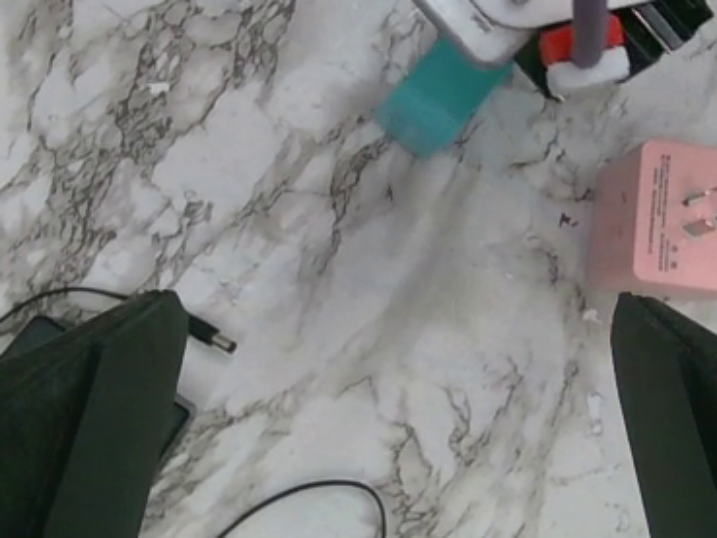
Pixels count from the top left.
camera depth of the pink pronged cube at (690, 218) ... 29.8 centimetres
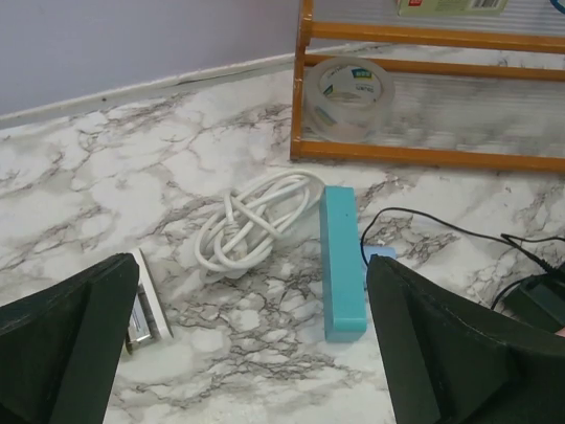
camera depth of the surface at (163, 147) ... 52.7 centimetres
